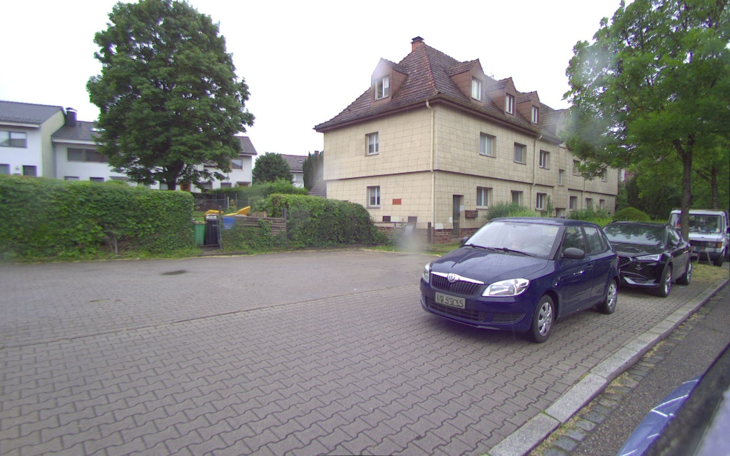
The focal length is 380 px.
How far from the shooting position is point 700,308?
23.1 feet

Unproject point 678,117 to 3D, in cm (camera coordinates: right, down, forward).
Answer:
(872, -280, 1033)

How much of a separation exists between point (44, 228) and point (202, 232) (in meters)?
4.36

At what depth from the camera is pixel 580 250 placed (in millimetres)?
5666

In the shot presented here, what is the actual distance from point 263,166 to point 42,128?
2314 cm

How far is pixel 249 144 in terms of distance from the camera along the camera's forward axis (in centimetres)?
4477

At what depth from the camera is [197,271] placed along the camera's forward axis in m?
8.66

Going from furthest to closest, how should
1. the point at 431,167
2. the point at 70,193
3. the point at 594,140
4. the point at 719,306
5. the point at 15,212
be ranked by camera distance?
1. the point at 431,167
2. the point at 594,140
3. the point at 70,193
4. the point at 15,212
5. the point at 719,306

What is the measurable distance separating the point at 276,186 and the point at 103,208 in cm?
1623

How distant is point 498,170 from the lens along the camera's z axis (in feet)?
65.2

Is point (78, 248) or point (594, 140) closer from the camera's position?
point (78, 248)

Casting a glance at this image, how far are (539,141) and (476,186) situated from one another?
7.60m

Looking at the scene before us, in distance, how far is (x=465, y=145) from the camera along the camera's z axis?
17753 millimetres

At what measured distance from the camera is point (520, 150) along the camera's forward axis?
22089 mm

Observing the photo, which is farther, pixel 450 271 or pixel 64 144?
pixel 64 144

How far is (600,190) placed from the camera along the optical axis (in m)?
32.2

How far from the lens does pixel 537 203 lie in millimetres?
23710

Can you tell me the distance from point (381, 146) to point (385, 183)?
175 centimetres

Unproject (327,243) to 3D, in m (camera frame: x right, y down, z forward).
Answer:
(-1.38, 0.80, 15.75)

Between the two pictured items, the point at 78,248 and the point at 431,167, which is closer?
the point at 78,248

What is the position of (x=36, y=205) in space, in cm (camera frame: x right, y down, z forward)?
(-827, -46, 963)

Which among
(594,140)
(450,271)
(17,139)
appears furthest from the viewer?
(17,139)

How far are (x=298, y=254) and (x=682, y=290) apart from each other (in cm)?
1041
